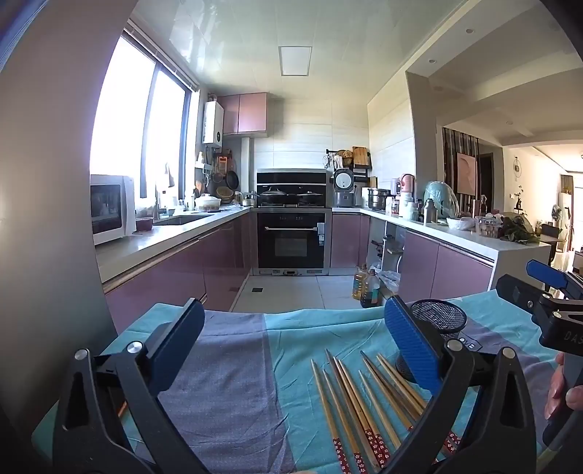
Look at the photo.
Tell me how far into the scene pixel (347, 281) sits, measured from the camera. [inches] 93.4 inches
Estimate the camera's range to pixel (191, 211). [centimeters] 191.1 centimeters
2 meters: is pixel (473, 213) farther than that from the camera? no
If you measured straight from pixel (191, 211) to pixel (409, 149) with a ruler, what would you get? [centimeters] 206.8 centimeters
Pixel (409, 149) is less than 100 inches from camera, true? yes
